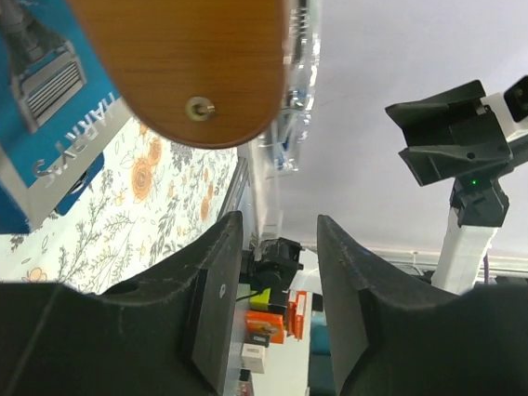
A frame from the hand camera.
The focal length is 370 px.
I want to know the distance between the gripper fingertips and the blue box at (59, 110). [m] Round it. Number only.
0.12
